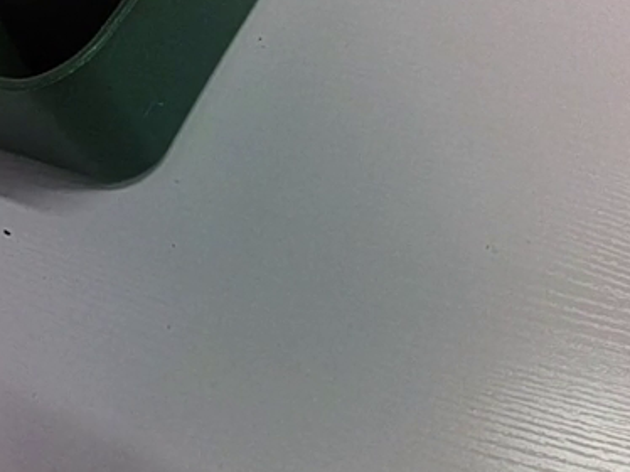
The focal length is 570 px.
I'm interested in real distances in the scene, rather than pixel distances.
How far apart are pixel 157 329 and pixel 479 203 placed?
13.7 centimetres

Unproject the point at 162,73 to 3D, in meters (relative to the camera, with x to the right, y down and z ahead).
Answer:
(-0.062, -0.067, 0.224)

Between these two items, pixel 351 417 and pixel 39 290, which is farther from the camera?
pixel 39 290

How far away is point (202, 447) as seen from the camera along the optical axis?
196mm

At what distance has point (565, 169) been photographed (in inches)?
8.86

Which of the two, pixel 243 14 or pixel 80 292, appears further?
pixel 243 14

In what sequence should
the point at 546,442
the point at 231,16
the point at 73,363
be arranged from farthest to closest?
the point at 231,16, the point at 73,363, the point at 546,442

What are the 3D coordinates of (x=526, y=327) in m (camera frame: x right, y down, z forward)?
(0.077, 0.034, 0.199)

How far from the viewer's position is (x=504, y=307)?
0.204 meters

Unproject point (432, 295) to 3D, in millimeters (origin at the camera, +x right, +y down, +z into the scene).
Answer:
(43, 22, 209)

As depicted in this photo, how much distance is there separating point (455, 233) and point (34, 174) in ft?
0.658

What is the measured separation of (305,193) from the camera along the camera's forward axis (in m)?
0.235

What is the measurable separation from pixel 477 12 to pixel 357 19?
6.1 cm

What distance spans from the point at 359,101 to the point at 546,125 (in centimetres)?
8.4

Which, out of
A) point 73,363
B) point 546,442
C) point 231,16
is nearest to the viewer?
point 546,442

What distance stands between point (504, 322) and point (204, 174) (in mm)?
139

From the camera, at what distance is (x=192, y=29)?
0.235 metres

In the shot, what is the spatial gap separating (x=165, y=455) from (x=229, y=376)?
39 millimetres

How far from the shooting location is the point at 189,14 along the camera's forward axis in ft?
0.745

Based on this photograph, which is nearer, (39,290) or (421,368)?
(421,368)

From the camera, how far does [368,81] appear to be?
0.257 metres

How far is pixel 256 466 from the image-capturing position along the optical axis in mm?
191

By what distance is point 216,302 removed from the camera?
0.220 meters
